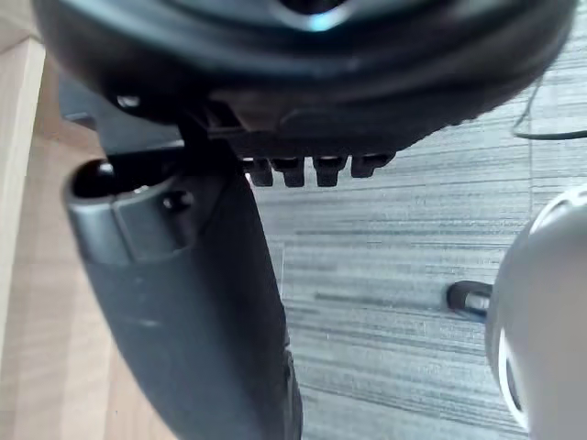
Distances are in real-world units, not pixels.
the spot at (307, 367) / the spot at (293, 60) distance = 0.669 m
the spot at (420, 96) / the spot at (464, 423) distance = 0.648 m
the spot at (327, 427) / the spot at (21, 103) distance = 0.734 m
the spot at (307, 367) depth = 0.614 m
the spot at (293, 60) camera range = 0.040 m
